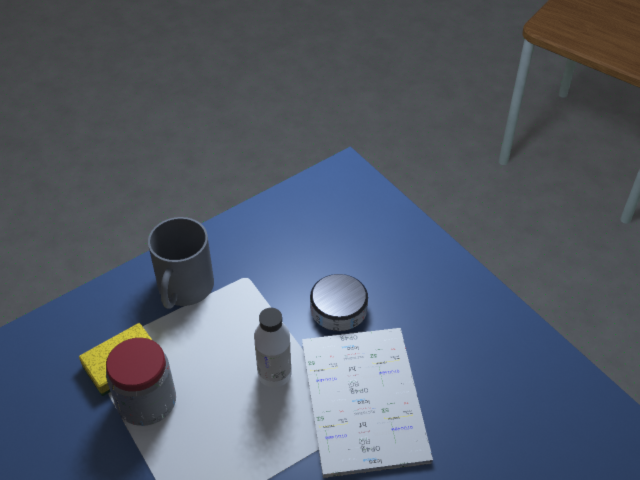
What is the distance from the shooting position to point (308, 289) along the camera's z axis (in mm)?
1323

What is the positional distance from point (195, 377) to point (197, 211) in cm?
123.8

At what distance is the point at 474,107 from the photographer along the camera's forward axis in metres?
2.705

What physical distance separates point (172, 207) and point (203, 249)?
1.215 metres

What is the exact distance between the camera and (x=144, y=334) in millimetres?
1235

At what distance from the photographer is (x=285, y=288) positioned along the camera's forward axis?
1.325 m

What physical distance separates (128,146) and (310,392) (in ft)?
5.176

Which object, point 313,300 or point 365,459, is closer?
point 365,459

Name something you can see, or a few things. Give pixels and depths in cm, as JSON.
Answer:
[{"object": "jar", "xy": [140, 381], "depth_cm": 109.9}, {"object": "bottle", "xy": [272, 349], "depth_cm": 113.9}]

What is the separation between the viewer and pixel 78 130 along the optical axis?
2.635m

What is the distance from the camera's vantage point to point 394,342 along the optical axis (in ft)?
4.093

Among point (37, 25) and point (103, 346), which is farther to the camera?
point (37, 25)

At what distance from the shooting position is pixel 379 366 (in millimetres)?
1221

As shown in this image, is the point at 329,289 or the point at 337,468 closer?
the point at 337,468

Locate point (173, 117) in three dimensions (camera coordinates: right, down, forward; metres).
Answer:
(-0.448, -0.375, 2.674)

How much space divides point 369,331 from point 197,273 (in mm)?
262

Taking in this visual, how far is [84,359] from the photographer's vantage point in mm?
1208

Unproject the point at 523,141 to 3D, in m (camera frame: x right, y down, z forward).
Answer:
(0.606, -0.293, 2.603)
